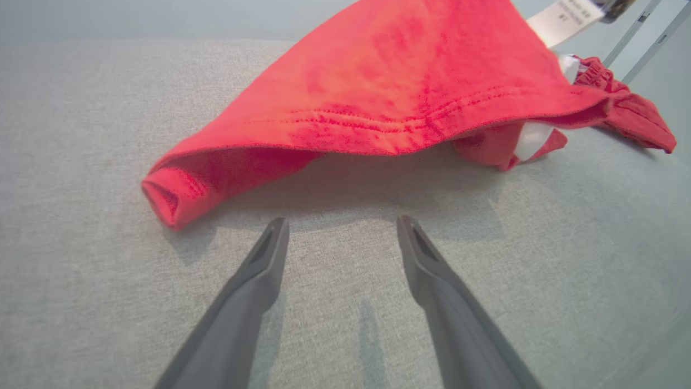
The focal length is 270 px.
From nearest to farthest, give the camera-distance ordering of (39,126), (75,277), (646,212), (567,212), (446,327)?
(446,327), (75,277), (39,126), (567,212), (646,212)

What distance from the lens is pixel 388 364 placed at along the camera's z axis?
5.31 inches

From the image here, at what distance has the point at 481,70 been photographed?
0.136 meters

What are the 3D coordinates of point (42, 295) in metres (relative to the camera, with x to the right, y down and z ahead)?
(-0.134, 0.045, 0.116)

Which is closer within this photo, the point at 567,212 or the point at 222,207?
the point at 222,207

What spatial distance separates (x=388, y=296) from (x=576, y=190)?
0.224 m

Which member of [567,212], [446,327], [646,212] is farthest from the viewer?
[646,212]

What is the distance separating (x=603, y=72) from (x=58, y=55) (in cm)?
59.3

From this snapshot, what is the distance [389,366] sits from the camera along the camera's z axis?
0.134 m

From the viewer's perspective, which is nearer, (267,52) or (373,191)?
(373,191)

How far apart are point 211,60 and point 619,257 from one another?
0.409m

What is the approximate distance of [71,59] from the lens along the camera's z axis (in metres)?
0.231

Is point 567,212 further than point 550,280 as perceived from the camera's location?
Yes

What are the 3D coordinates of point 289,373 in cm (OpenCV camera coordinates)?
(-2.4, 7.9, 12.3)

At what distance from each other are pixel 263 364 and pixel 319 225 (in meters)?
0.074

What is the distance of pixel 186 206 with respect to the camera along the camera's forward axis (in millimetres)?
127

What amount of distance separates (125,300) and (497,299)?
0.197m

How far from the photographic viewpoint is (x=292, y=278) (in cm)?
14.5

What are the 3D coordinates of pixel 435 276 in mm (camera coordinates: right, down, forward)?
(25, 22, 75)

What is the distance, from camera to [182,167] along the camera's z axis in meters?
0.126

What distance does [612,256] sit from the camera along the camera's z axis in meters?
0.214

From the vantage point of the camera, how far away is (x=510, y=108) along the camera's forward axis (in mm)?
122

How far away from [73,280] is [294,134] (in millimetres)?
122
